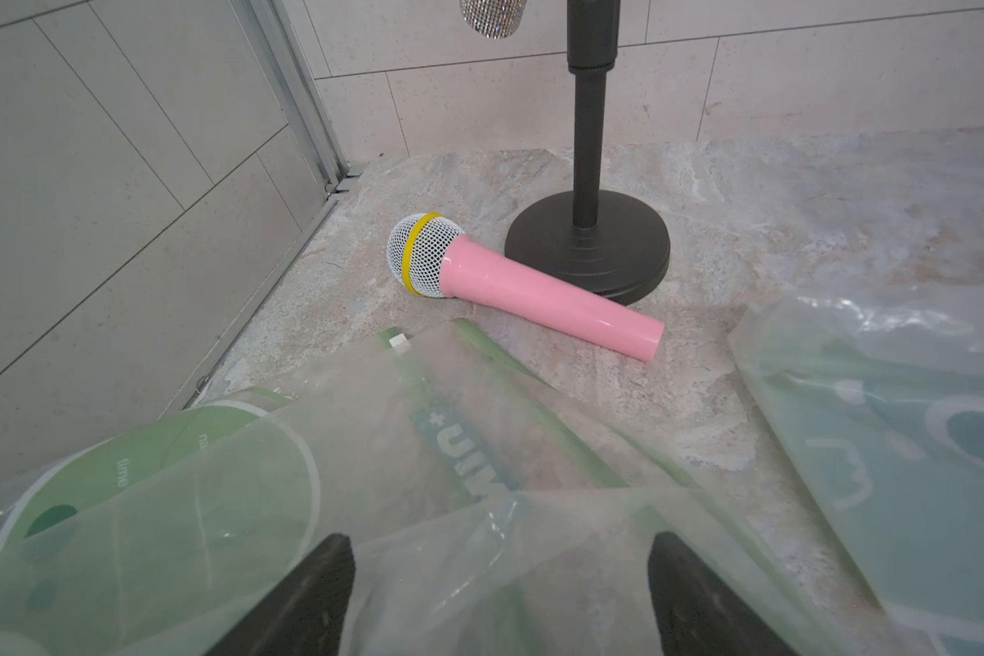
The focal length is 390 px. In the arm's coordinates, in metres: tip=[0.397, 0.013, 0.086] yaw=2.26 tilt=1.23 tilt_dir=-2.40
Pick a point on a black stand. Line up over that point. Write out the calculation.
Black stand: pixel (588, 243)
Where the gripper would land: (531, 604)
Offset right in the picture ≈ 0.047 m
Offset up in the picture ≈ 0.180 m
Picture right, in the arm's axes = (cos(yaw), sin(yaw)) = (cos(2.26), sin(2.26)) = (-0.636, 0.772)
Picture up, in the arm's axes = (-sin(yaw), cos(yaw)) = (-0.772, -0.636)
Move = offset right × picture right + offset up × picture up = 0.047 × (-0.636, 0.772) + 0.180 × (-0.772, -0.636) = (-0.169, -0.078) m
Target = tip + move = (0.397, 0.013) + (-0.169, -0.078) = (0.228, -0.065) m
Distance to move = √((-0.169)² + (-0.078)²) = 0.186 m
Already lined up (within 0.02 m)? 0.186 ≥ 0.02, so no
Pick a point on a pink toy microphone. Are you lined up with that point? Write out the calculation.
Pink toy microphone: pixel (524, 289)
Where the gripper would land: (531, 604)
Offset right in the picture ≈ 0.005 m
Offset up in the picture ≈ 0.136 m
Picture right, in the arm's axes = (cos(yaw), sin(yaw)) = (cos(2.26), sin(2.26)) = (-0.636, 0.772)
Picture up, in the arm's axes = (-sin(yaw), cos(yaw)) = (-0.772, -0.636)
Move = offset right × picture right + offset up × picture up = 0.005 × (-0.636, 0.772) + 0.136 × (-0.772, -0.636) = (-0.108, -0.083) m
Target = tip + move = (0.397, 0.013) + (-0.108, -0.083) = (0.289, -0.070) m
Distance to move = √((-0.108)² + (-0.083)²) = 0.136 m
Lined up (within 0.02 m)? 0.136 ≥ 0.02, so no
